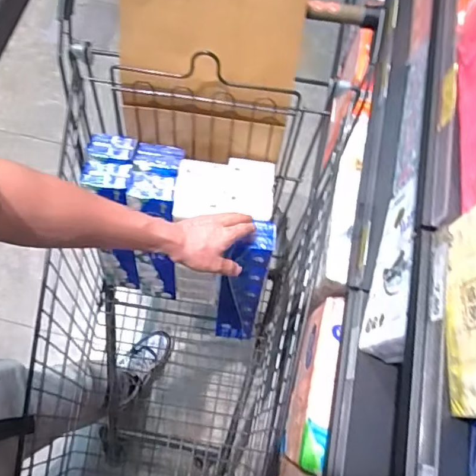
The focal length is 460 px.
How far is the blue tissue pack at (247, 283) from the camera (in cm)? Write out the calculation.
Edge pixels: (258, 220), (227, 338)
True span ≈ 21.3 cm
Apparent span = √((258 - 227)² + (338 - 220)²) = 122 px
Depth = focal length · true span / apparent span = 460 · 21.3 / 122 = 80.3 cm
